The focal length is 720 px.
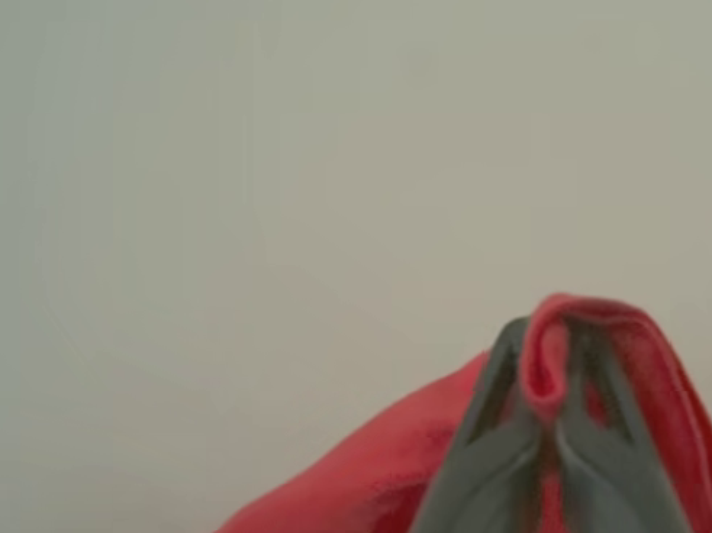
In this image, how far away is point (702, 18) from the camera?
26.0cm

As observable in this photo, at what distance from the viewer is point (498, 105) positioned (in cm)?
30.9

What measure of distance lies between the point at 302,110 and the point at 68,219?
14.8cm

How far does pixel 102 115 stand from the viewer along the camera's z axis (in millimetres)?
404

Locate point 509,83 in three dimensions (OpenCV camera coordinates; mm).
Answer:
(64, -79, 305)

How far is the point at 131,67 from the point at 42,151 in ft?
0.232

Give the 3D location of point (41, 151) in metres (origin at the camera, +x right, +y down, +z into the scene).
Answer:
(-0.153, -0.057, 0.424)

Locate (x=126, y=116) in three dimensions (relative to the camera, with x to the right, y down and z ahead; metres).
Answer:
(-0.106, -0.072, 0.397)

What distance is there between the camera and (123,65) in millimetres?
393

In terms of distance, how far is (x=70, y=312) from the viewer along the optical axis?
1.446 ft

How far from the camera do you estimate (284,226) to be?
37.4 cm

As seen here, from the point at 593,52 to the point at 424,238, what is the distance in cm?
11.5

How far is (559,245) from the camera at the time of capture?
30.6cm

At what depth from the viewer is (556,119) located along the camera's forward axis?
297mm

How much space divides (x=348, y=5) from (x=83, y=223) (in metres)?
0.185

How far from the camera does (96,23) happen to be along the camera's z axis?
0.395 m
